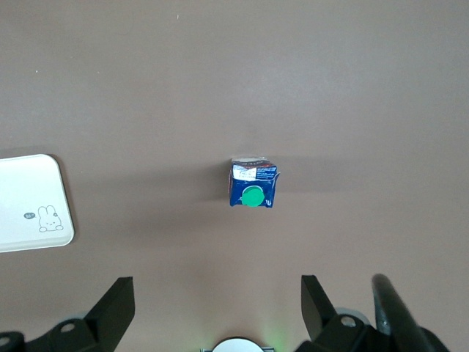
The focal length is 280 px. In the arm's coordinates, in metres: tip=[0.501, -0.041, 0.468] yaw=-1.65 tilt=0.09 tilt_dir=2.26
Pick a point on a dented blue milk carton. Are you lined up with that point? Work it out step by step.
Dented blue milk carton: at (253, 175)
Going straight down, the gripper lands at: (238, 185)
Error right in the picture ≈ 0.022 m
Error up in the picture ≈ 0.015 m
Picture right, in the arm's axes = (cos(yaw), sin(yaw)) = (cos(-1.65), sin(-1.65)) = (-0.079, -0.997)
Picture up, in the arm's axes = (-sin(yaw), cos(yaw)) = (0.997, -0.079)
Move = error right · picture right + error up · picture up = 0.022 · (-0.079, -0.997) + 0.015 · (0.997, -0.079) = (0.013, -0.023) m
Goal = tip + move = (0.501, -0.041) + (0.013, -0.023) = (0.514, -0.064) m
Distance to move = √(0.013² + (-0.023)²) = 0.026 m
Lined up (within 0.02 m)? 0.026 ≥ 0.02, so no
